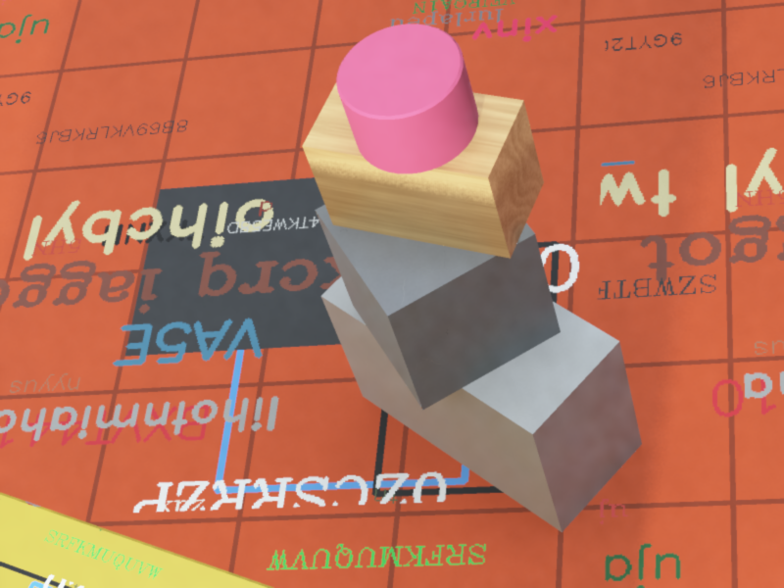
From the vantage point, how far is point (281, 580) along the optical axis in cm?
56.8

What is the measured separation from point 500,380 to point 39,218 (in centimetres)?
22.6

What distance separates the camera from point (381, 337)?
0.531 meters

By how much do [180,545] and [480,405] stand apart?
11.5cm

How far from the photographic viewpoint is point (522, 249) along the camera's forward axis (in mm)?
501

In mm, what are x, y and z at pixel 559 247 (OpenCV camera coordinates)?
(55, -15, 621)

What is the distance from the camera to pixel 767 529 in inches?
21.38

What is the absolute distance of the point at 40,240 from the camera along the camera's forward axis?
2.215ft

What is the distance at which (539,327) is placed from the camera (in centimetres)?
52.8

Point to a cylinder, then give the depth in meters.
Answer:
[408, 98], 0.462 meters

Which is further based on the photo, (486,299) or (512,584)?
(512,584)

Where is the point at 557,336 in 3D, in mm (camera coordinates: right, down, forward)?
(47, 12, 533)

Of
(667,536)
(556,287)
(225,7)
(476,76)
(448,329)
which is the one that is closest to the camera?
(448,329)

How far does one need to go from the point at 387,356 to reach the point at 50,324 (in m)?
0.160

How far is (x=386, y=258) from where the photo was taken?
0.505 metres

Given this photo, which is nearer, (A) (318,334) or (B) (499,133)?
(B) (499,133)

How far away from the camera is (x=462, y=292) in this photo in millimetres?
501

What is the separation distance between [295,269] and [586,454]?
14.1 centimetres
